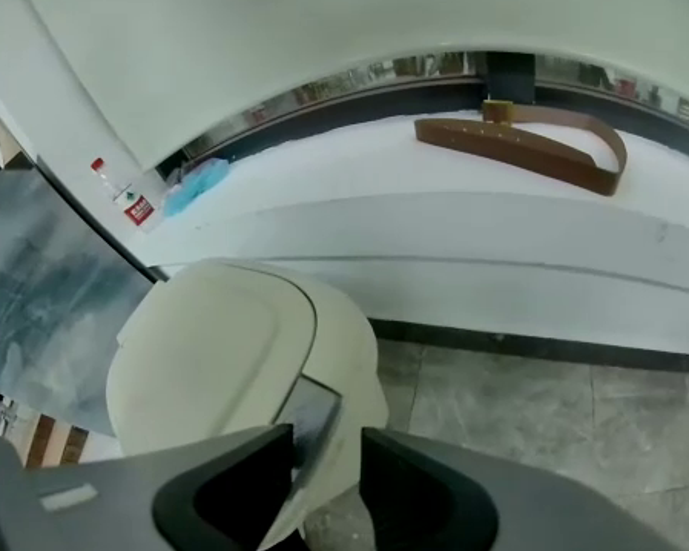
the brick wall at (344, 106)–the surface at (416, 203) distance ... Not visible
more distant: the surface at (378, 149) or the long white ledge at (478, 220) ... The surface at (378, 149)
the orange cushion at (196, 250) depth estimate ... Orange cushion not visible
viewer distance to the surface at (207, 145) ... 0.59 metres
